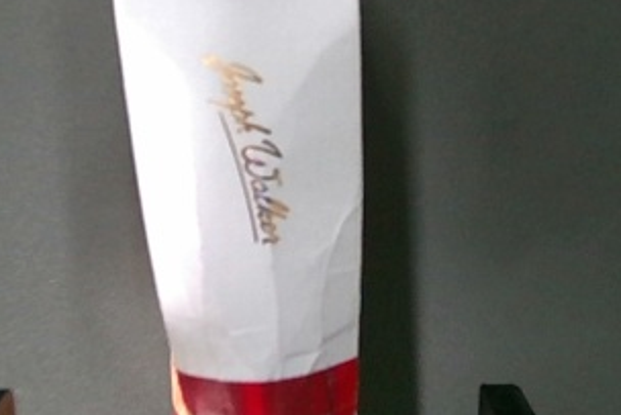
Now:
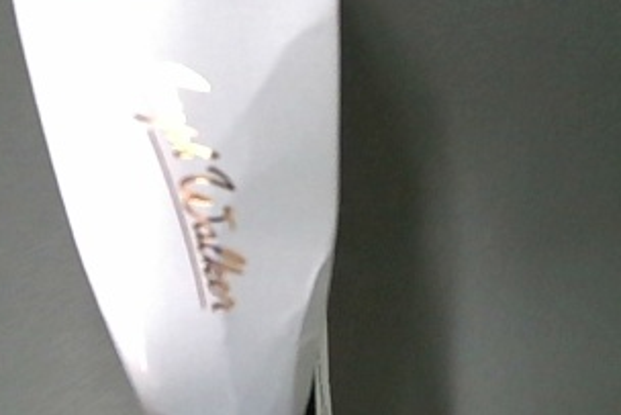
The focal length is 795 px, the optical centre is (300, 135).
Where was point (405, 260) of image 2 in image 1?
hidden
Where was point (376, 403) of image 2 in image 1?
hidden
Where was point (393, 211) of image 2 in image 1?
hidden
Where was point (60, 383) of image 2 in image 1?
out of view
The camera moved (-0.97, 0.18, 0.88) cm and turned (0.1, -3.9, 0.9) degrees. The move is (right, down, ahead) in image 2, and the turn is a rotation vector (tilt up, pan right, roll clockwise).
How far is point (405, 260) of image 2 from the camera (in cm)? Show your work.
Match in image 1: hidden, so can't triangulate
Depth ≈ 19.8 cm
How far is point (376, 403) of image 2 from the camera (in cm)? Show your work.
Match in image 1: hidden, so can't triangulate
Depth ≈ 20.2 cm
